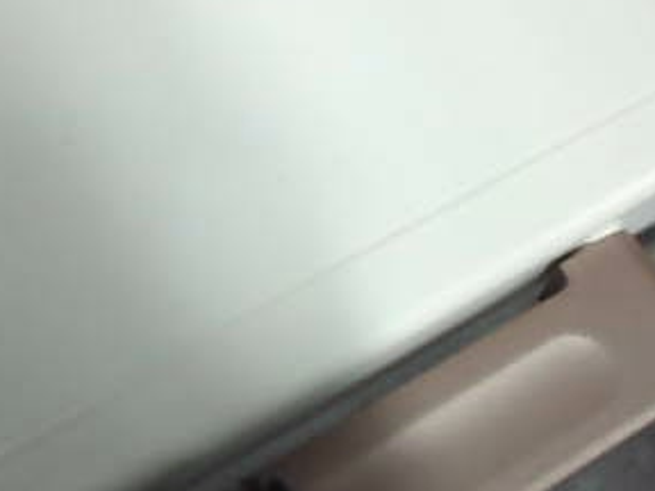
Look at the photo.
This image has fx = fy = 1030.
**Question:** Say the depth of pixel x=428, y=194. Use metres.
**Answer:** 0.145 metres.

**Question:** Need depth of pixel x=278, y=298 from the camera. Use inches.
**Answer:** 5.4 inches.

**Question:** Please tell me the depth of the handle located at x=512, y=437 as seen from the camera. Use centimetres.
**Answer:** 14.5 centimetres.

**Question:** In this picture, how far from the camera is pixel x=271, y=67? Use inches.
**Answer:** 5.9 inches.

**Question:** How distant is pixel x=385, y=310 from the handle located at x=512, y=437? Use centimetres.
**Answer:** 2.7 centimetres.

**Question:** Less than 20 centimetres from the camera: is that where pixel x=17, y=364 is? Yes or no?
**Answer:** Yes.

